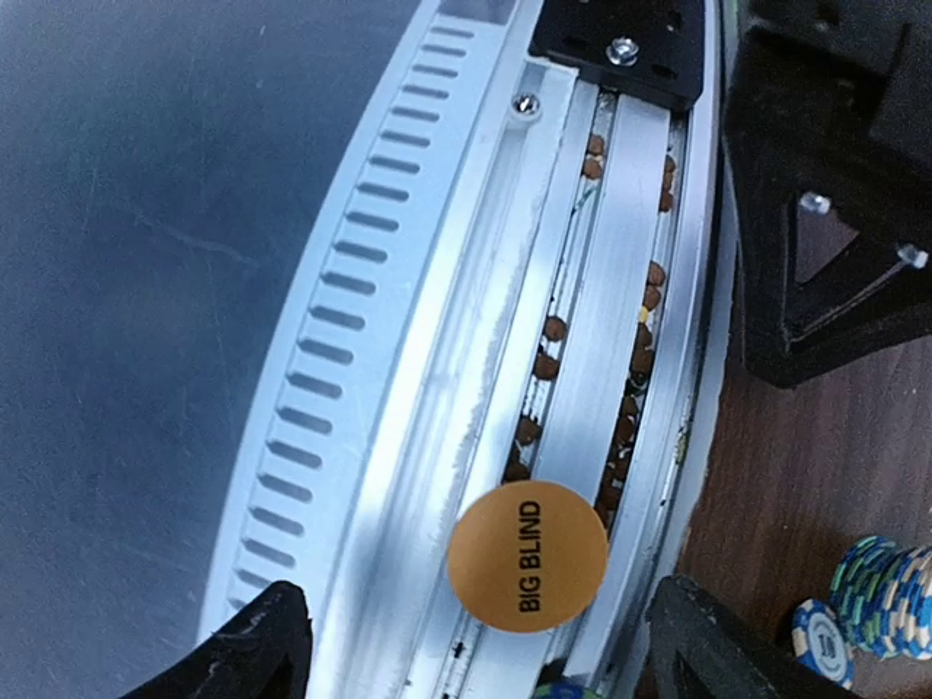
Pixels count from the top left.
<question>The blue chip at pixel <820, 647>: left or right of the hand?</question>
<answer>right</answer>
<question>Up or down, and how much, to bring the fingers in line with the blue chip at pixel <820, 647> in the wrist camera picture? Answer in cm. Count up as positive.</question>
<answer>-6</answer>
